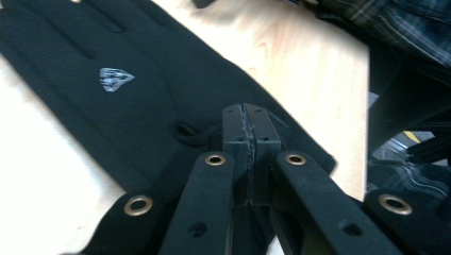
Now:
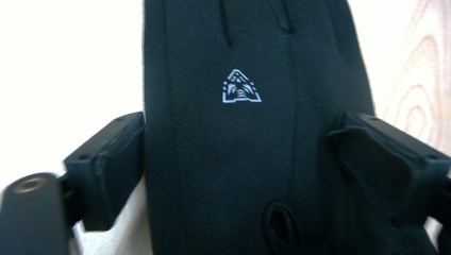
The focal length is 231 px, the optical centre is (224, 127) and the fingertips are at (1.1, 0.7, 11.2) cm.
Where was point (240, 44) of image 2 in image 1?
[97, 53]
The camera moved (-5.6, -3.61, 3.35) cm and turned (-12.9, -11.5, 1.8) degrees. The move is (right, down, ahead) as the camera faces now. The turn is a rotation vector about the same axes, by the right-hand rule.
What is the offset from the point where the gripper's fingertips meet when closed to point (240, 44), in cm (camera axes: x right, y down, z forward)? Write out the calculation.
Match in image 1: (97, 53)
Lens distortion: small
Corrected for the turn = (97, 53) rotated by (12.9, 11.5, -1.8) degrees = (140, 3)
Parallax in x = 140 − 240 = -100 px
Pixels from centre = 140 − 224 = -84 px
Depth = (focal length × move right − pixels from centre × move ahead) ÷ parallax = (231 × (-5.6) − (-84) × 3.35) ÷ (-100) = (-1293.6 − (-281.4)) ÷ (-100) = -1012.2 ÷ (-100) = 10.1 cm
Right of the camera = (x − centre x) × depth ÷ focal length = (240 − 224) × 10.1 ÷ 231 = 0.7 cm
Down from the camera = (y − centre y) × depth ÷ focal length = (44 − 127) × 10.1 ÷ 231 = -3.6 cm
Offset = (right, down, depth) − fingertips = (0.7, -3.6, 10.1) − (1.1, 0.7, 11.2) = (-0.4, -4.3, -1.1) cm
Is that point where the fingertips would close? no
